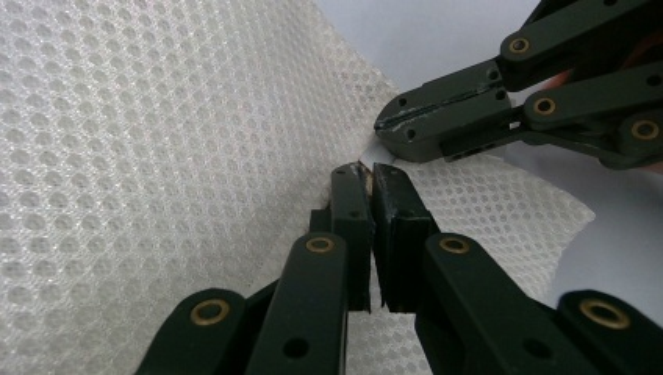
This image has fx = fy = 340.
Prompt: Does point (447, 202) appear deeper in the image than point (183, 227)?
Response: yes

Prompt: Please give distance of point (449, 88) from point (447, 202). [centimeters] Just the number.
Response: 4.2

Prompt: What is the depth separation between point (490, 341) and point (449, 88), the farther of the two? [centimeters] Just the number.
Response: 6.3

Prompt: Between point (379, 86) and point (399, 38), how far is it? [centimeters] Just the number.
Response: 3.4

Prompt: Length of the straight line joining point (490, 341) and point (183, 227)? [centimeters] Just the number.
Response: 8.0

